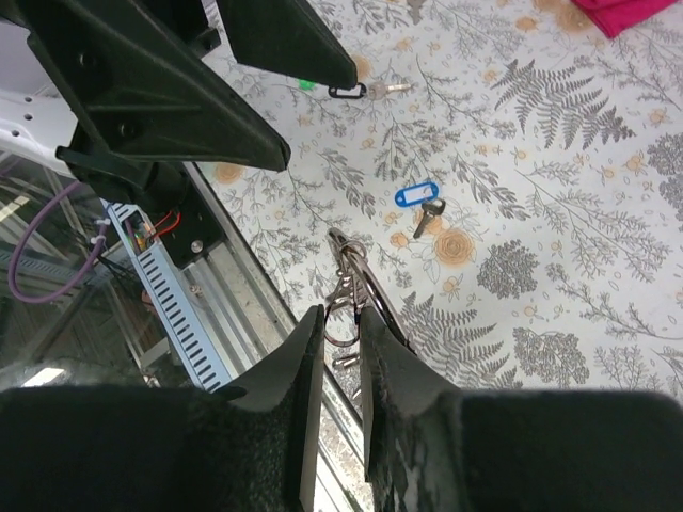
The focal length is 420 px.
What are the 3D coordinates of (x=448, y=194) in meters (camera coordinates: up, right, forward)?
(0.072, 0.113, 0.456)

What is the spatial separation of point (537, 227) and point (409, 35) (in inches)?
11.38

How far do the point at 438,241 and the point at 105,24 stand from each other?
1.189 feet

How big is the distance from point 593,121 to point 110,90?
0.465 m

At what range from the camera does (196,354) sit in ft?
1.534

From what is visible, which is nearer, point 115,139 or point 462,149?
point 115,139

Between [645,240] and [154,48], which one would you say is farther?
[645,240]

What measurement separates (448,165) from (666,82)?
9.54 inches

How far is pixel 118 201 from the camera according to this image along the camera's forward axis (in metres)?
0.444

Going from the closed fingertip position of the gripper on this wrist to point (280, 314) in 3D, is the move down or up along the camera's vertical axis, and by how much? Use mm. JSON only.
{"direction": "down", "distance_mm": 40}

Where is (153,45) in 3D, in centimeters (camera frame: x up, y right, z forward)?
(7.3, -6.5, 13.9)

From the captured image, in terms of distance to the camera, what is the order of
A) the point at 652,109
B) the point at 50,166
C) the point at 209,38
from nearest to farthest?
the point at 209,38 < the point at 50,166 < the point at 652,109

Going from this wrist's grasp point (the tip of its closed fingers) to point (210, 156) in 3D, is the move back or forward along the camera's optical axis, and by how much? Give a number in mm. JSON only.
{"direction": "forward", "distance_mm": 22}

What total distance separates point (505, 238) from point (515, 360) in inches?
4.83

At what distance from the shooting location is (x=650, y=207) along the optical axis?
0.410m

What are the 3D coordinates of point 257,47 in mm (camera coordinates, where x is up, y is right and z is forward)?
(104, -42, 201)

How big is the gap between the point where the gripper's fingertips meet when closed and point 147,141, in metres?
0.112

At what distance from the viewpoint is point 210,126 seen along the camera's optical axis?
0.158m

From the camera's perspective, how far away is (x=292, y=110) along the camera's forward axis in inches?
20.69

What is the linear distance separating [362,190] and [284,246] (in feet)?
0.361

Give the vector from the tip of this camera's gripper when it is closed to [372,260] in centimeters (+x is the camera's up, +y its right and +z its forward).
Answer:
(1.9, 3.1, 30.4)

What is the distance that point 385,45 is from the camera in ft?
1.715

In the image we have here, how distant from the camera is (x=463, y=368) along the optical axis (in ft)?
1.337

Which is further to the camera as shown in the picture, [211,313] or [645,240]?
[211,313]

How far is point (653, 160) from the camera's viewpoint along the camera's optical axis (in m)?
0.421

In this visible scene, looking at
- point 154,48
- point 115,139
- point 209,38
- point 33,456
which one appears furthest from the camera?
point 209,38

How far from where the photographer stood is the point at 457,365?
1.343 feet
